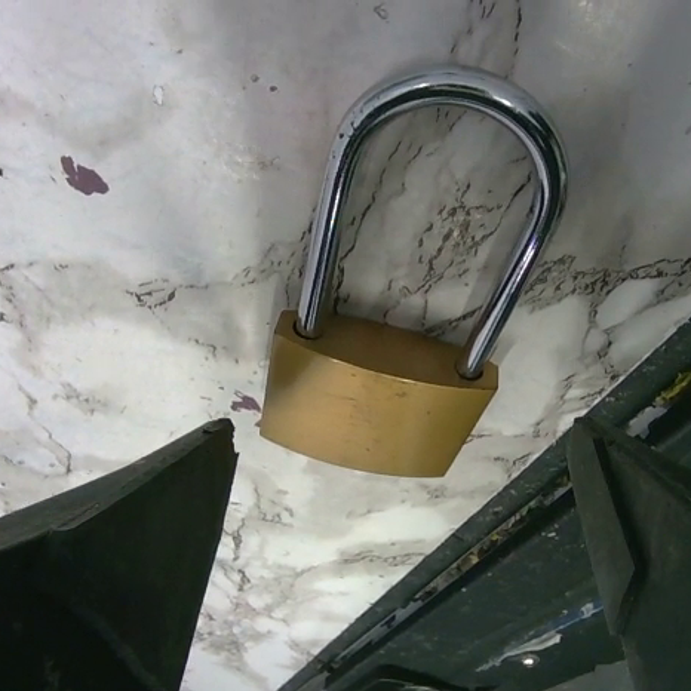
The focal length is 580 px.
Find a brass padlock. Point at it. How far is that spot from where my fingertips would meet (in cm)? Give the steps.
Where the fingertips would meet: pixel (407, 436), depth ≈ 14.9 cm
Brass padlock: pixel (371, 396), depth ≈ 14.4 cm
Forward = object depth - fingertip depth = 14.4 - 14.9 = -0.5 cm
Right of the fingertips ≈ -0.9 cm
Down from the fingertips ≈ -1.0 cm
Total distance = √(forward² + right² + down²) = √((-0.5)² + (-0.9)² + (-1.0)²) = 1.4 cm
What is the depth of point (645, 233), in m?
0.124
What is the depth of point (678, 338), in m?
0.156
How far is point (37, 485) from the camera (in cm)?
22.8
